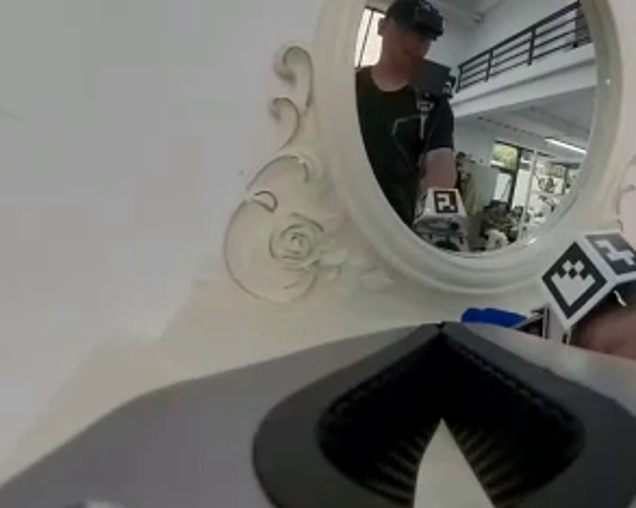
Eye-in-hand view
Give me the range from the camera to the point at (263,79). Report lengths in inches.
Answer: About 14.6 in
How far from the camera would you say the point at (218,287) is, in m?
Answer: About 0.424 m
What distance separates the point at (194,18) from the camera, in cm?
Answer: About 35.8 cm
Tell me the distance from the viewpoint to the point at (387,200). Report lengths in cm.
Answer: About 39.3 cm
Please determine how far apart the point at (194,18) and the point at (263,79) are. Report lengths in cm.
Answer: About 12.5 cm
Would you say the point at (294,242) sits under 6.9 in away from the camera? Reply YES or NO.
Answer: NO
